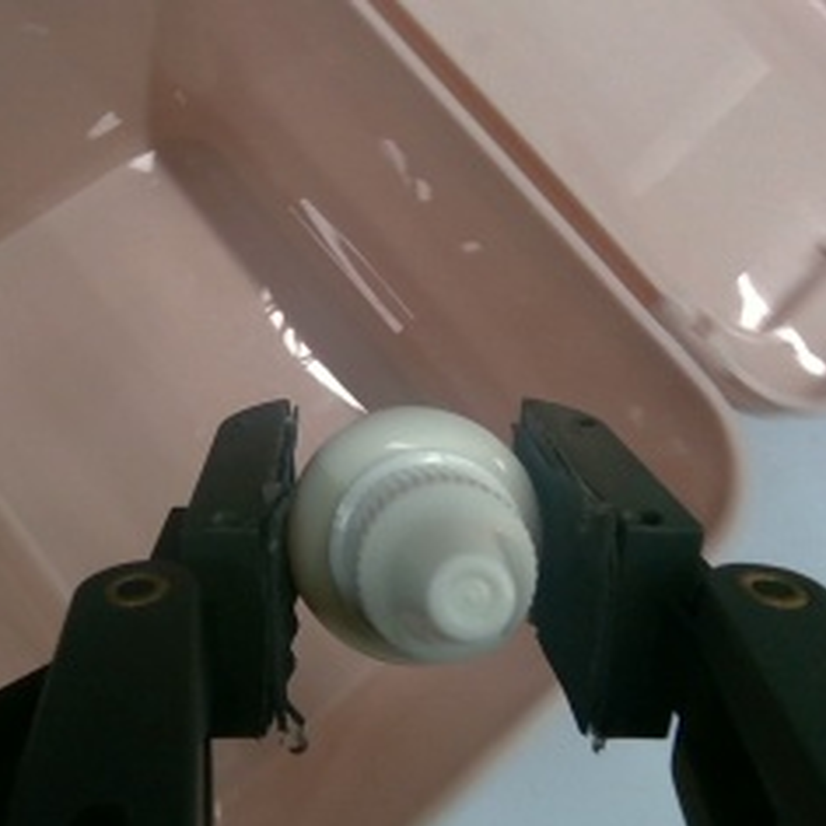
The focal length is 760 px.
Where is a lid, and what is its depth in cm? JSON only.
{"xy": [792, 155], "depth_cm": 32.7}
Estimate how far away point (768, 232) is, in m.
0.32
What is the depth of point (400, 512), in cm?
7.7
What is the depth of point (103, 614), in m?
0.07
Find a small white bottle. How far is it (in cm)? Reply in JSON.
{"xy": [411, 537], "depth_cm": 7.6}
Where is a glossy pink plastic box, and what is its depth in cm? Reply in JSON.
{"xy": [12, 232], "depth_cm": 27.9}
